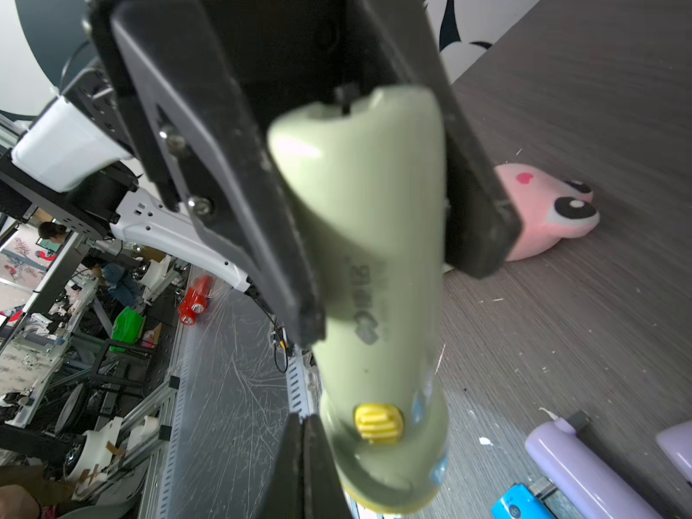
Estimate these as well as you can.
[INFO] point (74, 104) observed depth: 21.4 centimetres.
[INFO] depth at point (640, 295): 28.4 centimetres.
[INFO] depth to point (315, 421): 8.6 centimetres.
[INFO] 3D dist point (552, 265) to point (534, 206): 7.7 centimetres.
